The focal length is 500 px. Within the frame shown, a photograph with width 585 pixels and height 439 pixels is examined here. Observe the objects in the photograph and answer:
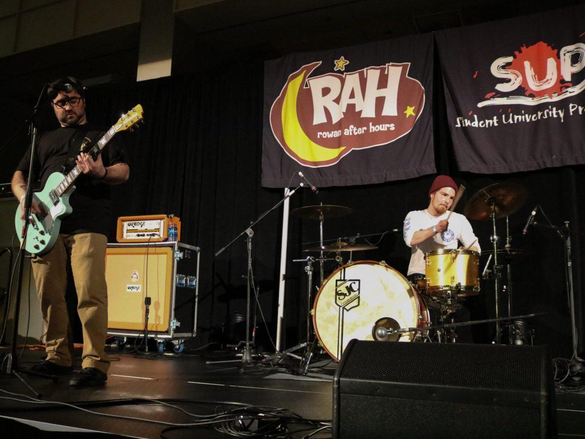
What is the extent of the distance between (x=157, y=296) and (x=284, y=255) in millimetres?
1393

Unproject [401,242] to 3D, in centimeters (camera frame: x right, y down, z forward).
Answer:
(108, 23, 493)

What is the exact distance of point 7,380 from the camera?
2639 millimetres

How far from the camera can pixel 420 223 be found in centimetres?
423

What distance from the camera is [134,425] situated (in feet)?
5.41

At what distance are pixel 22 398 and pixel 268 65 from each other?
179 inches

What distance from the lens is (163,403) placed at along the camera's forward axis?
6.70ft

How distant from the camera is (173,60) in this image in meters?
6.25

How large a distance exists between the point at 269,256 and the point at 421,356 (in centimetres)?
417

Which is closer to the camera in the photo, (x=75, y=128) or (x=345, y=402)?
(x=345, y=402)

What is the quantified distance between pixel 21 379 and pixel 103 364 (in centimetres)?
47

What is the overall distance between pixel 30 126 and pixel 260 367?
7.64 feet

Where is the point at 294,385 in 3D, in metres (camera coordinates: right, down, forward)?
(0.01, 0.99, 2.99)

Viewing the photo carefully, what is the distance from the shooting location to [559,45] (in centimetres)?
449

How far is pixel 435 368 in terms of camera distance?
1304 millimetres

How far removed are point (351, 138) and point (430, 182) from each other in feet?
2.99

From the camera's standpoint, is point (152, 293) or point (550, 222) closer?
point (550, 222)

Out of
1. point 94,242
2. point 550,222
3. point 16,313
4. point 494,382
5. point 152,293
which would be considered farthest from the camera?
point 152,293

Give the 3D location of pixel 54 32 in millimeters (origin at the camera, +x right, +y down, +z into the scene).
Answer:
(-3025, -2373, 6325)

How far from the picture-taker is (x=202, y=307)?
572cm

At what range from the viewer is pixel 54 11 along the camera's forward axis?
6.44m

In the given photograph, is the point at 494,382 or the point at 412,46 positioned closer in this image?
the point at 494,382

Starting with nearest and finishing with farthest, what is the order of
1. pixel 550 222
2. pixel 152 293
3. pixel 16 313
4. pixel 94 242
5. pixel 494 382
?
pixel 494 382, pixel 16 313, pixel 94 242, pixel 550 222, pixel 152 293
